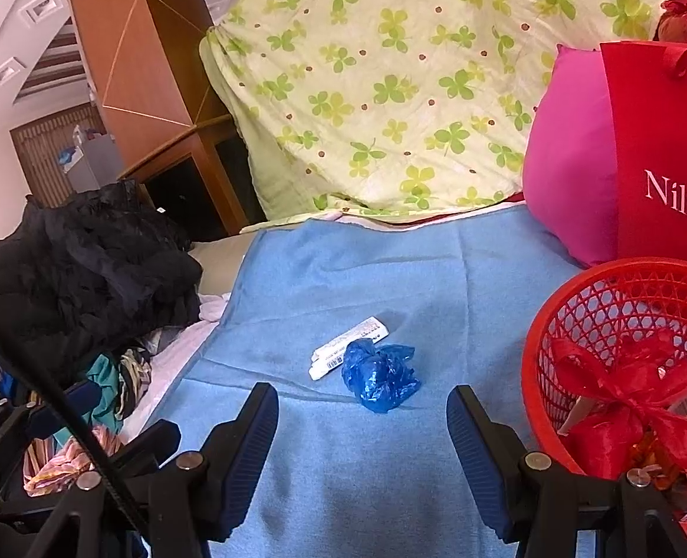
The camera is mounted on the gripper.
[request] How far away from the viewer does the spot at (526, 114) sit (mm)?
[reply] 782 mm
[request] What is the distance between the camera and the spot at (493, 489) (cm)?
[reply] 7.2 cm
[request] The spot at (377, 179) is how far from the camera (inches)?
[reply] 37.4 in
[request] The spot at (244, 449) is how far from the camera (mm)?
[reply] 86 mm
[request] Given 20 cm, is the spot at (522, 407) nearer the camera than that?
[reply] No
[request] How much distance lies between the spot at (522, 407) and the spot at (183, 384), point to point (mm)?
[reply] 550 mm
